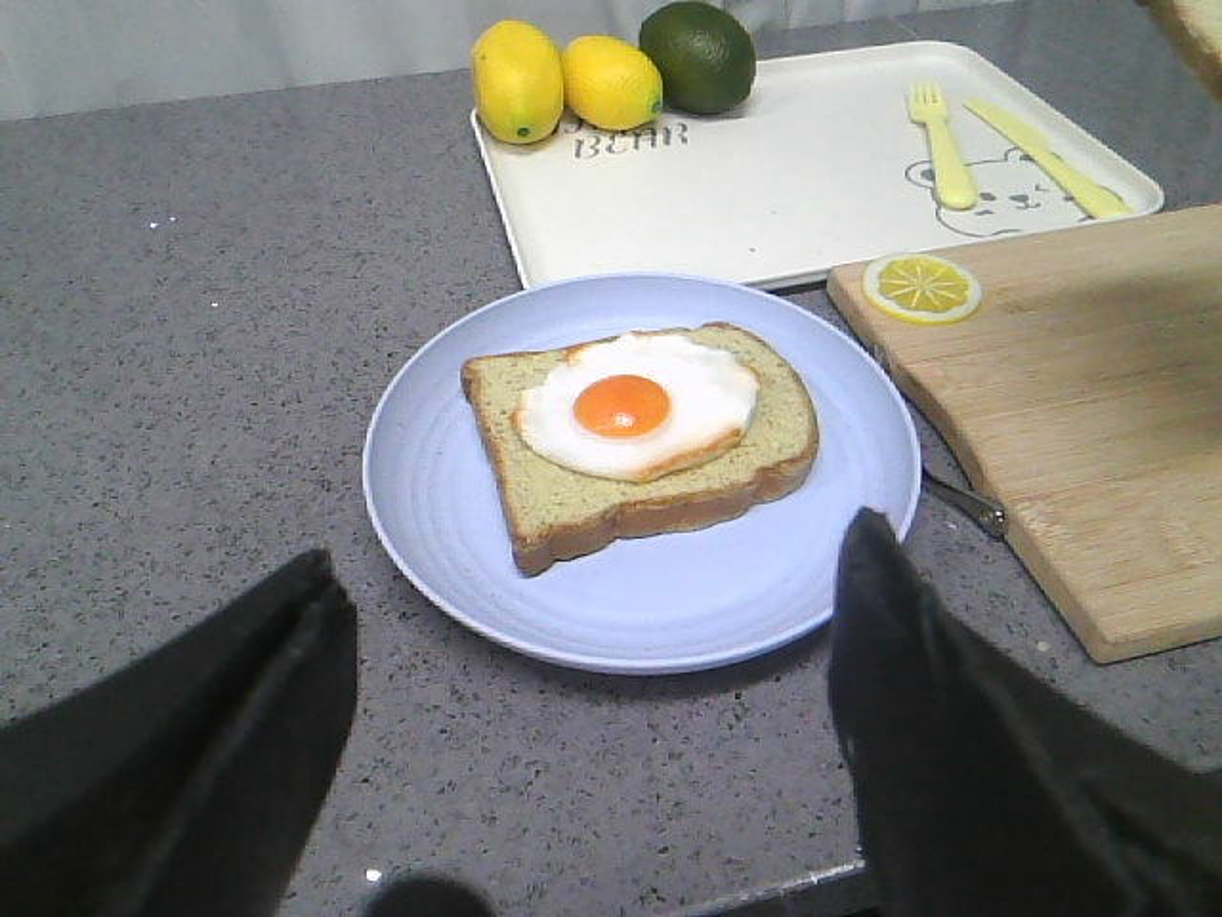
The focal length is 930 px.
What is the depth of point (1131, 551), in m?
0.352
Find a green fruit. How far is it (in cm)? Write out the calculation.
Pixel: (701, 48)
Edge pixels: (661, 74), (748, 33)
Apparent size = sqrt((748 - 661)^2 + (74 - 33)^2) = 96 px
True size ≈ 6.3 cm
Distance from the camera = focal length * true size / apparent size = 930 * 6.3 / 96 = 61.0 cm
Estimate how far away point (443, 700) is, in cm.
33.2
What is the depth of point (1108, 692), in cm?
32.6
